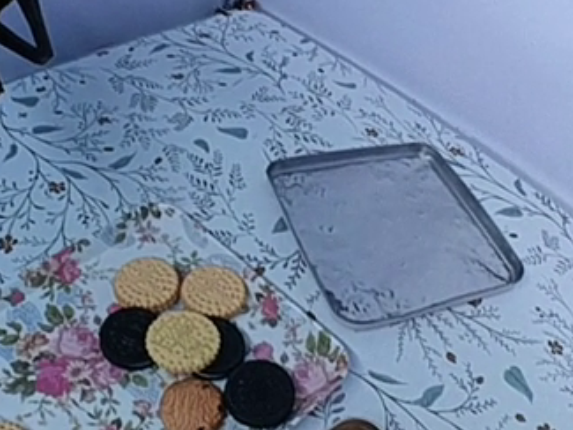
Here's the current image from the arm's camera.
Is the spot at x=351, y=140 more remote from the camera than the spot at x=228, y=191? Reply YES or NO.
YES.
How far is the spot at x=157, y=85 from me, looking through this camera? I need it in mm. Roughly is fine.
636
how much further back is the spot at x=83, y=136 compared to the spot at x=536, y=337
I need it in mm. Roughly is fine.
101
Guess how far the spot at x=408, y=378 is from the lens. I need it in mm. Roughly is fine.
412
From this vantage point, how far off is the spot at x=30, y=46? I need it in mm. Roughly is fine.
425
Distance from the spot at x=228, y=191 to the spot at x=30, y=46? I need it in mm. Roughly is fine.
208
